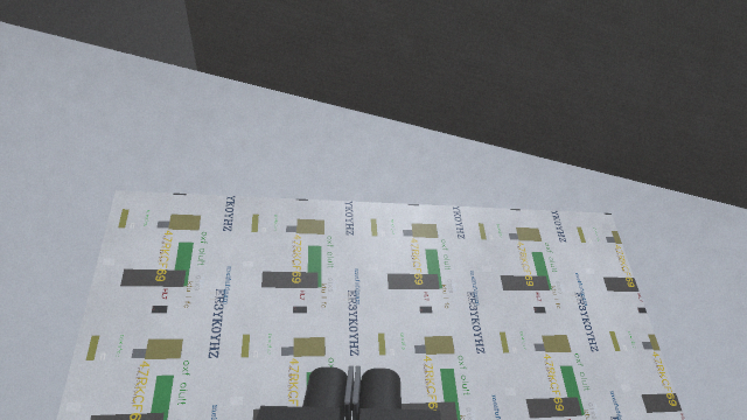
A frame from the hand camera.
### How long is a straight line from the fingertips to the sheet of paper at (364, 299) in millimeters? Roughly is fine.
83mm

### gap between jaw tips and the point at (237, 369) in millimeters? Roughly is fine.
79mm

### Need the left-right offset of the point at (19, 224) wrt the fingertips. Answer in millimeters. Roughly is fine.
left by 170mm

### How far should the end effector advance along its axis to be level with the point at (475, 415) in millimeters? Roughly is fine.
46mm

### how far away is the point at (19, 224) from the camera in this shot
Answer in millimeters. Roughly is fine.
228mm

